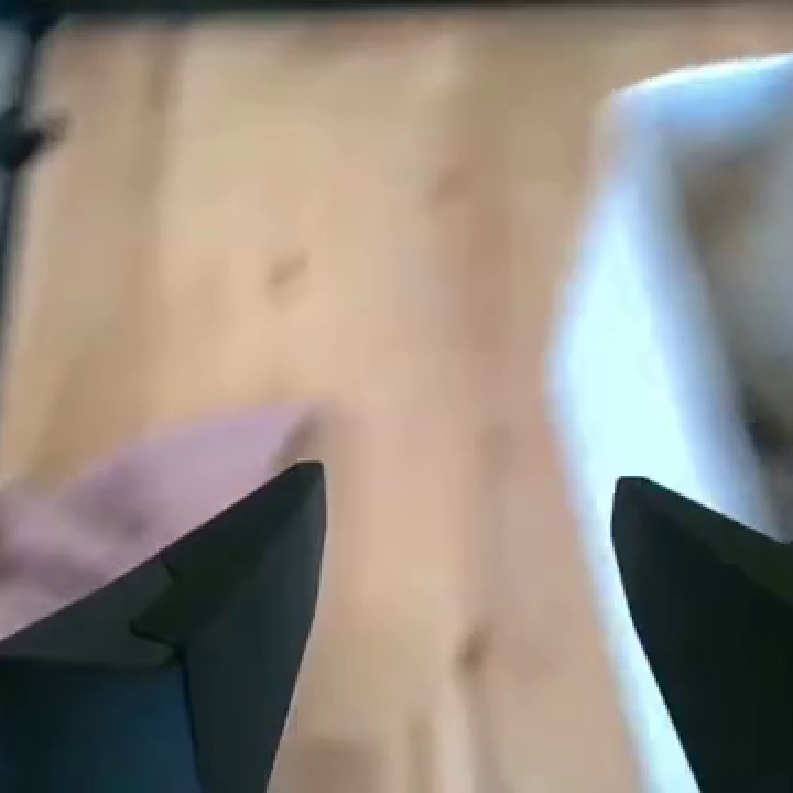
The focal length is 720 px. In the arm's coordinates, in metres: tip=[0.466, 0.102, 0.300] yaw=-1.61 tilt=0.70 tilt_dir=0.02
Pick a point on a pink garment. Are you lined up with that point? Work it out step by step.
Pink garment: pixel (42, 547)
Spot straight below the gripper: (450, 615)
Error right in the picture ≈ -0.225 m
Error up in the picture ≈ 0.033 m
Picture right, in the arm's axes = (cos(yaw), sin(yaw)) = (cos(-1.61), sin(-1.61)) = (-0.039, -0.999)
Picture up, in the arm's axes = (-sin(yaw), cos(yaw)) = (0.999, -0.039)
Move = error right × picture right + error up × picture up = -0.225 × (-0.039, -0.999) + 0.033 × (0.999, -0.039) = (0.042, 0.223) m
Target = tip + move = (0.466, 0.102) + (0.042, 0.223) = (0.508, 0.325) m
Distance to move = √(0.042² + 0.223²) = 0.227 m
Lined up (within 0.02 m)? 0.227 ≥ 0.02, so no
